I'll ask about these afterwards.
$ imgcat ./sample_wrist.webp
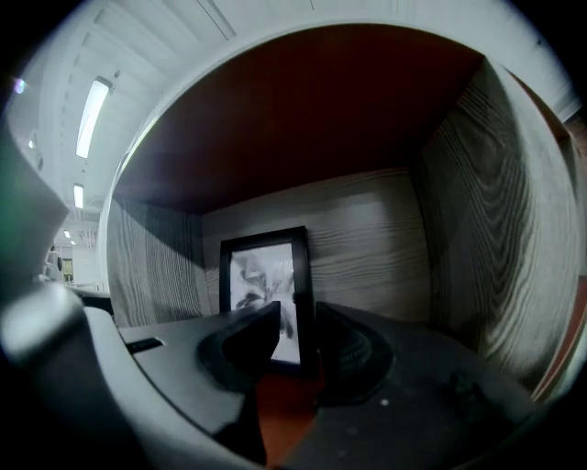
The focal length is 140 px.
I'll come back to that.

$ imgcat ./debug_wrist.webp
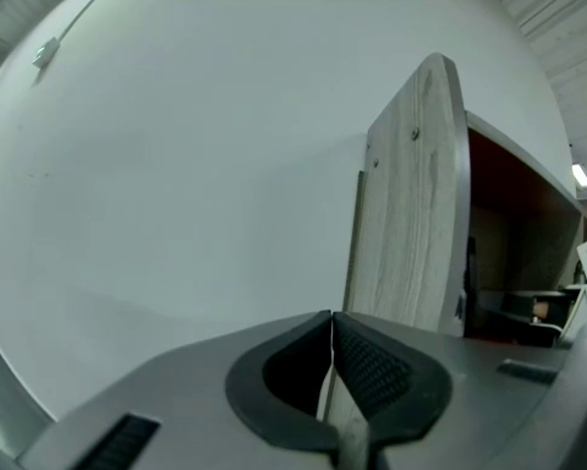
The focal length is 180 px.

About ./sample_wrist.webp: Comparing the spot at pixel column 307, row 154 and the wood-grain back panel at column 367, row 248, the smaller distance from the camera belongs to the spot at pixel column 307, row 154.
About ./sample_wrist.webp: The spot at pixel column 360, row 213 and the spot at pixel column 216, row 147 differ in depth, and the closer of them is the spot at pixel column 216, row 147.
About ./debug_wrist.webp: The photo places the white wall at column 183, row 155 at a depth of 187 mm.
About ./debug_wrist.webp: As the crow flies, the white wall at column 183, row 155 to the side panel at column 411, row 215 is 228 mm.
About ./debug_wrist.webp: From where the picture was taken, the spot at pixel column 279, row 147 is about 188 mm away.
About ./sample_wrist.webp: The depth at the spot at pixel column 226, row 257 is 160 mm.
